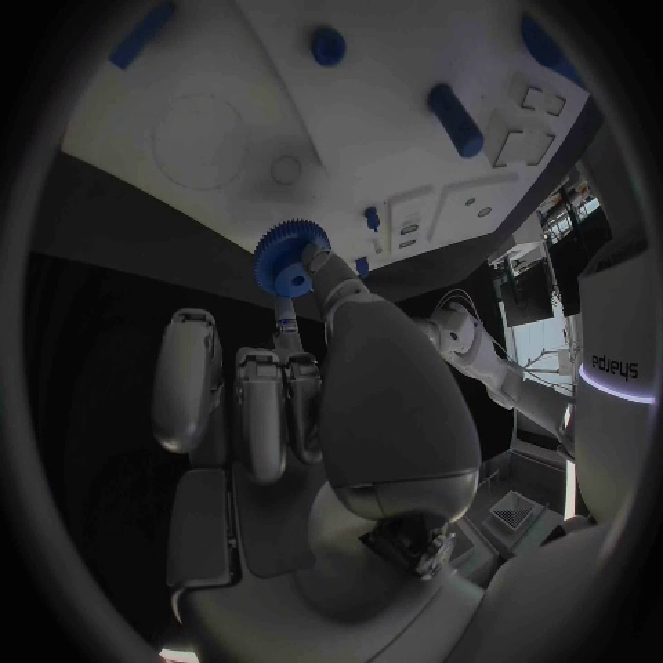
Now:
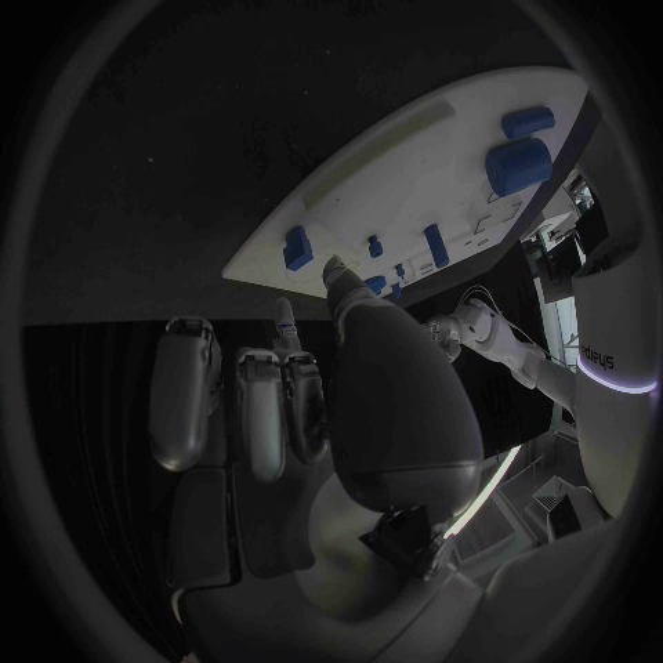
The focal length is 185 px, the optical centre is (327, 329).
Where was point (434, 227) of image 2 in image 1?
[449, 89]
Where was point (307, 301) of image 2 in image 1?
[221, 254]
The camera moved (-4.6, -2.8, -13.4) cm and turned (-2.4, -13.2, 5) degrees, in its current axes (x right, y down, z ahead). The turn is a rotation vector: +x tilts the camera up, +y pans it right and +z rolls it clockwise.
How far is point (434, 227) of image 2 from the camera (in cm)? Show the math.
In image 1: (449, 89)
Lens distortion: too large to triangulate
Estimated depth ~ 16.8 cm
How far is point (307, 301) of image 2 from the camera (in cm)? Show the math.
In image 1: (221, 254)
Lens distortion: too large to triangulate
Estimated depth ~ 34.2 cm
